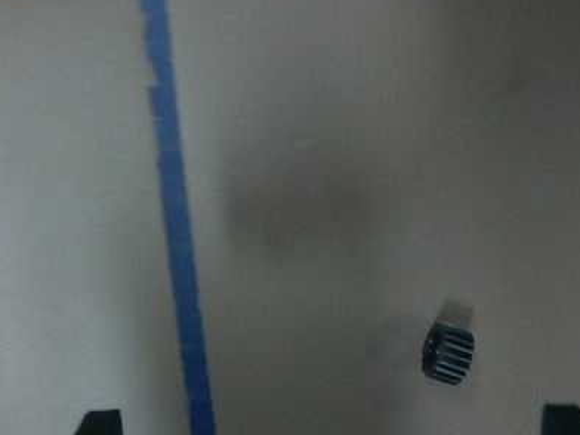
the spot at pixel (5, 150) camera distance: 0.253 metres
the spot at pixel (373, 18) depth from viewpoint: 0.248 metres
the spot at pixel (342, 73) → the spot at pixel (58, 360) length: 0.156 metres
